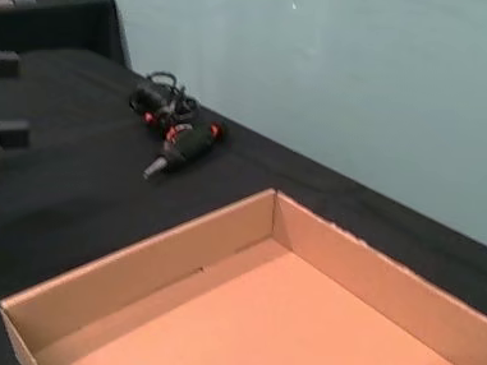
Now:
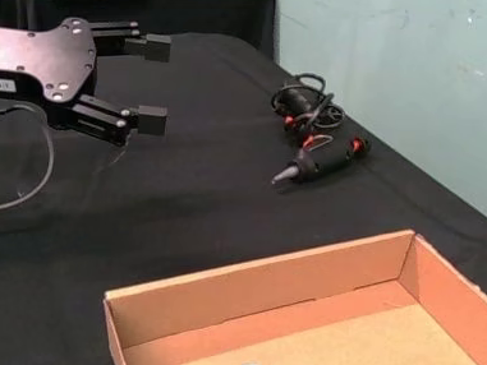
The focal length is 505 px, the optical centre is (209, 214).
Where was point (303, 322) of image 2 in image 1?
[196, 290]
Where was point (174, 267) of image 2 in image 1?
[66, 270]
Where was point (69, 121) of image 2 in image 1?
out of view
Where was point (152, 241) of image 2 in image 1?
[39, 252]
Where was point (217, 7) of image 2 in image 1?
[59, 22]
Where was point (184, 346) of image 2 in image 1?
[90, 337]
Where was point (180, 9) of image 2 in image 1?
[21, 29]
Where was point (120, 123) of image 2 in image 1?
out of view
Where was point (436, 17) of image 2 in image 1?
[264, 6]
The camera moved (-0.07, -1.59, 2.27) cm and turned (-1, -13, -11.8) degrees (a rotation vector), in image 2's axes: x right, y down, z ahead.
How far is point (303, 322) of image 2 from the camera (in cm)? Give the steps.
In image 1: (196, 290)
Lens distortion: small
With the camera's turn undone = (196, 290) rotated by (1, 13, 11.8) degrees = (296, 290)
Parallax in y = 290 − 322 = -32 px
Pixels from centre = 290 − 214 = 76 px
Depth = (focal length × move down − pixels from centre × move ahead) ÷ parallax = (505 × (-1.59) − 76 × 2.27) ÷ (-32) = (-802.95 − 172.52) ÷ (-32) = -975.47 ÷ (-32) = 30.5 cm
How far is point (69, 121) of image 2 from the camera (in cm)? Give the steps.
In image 1: out of view, so can't triangulate
Depth ≈ 32.2 cm
